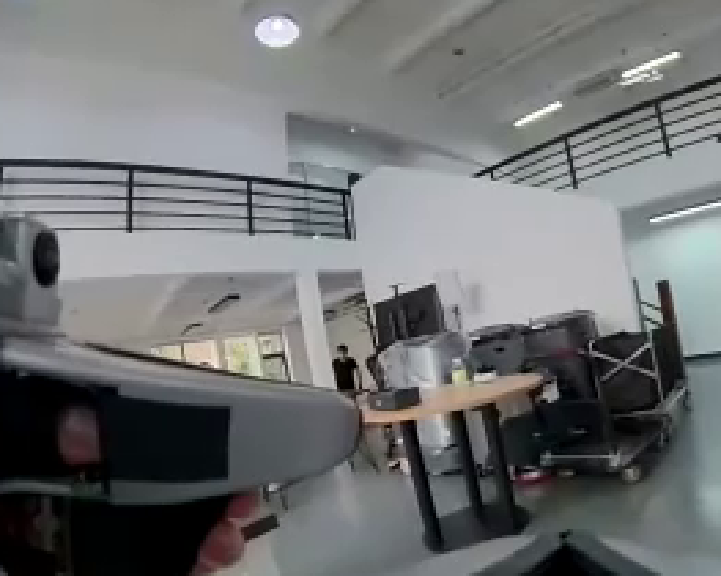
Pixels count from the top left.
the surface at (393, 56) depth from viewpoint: 662 cm
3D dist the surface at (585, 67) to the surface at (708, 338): 534 cm
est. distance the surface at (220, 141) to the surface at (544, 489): 586 cm
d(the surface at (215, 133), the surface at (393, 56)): 293 cm
